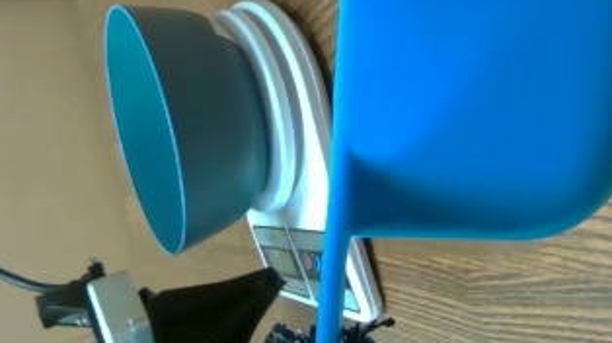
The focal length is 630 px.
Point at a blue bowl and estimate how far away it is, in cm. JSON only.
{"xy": [184, 96], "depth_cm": 34.5}
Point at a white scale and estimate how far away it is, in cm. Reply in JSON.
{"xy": [289, 207], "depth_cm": 43.1}
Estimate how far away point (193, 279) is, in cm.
80.1
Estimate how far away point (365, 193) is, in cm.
8.0
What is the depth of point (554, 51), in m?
0.077
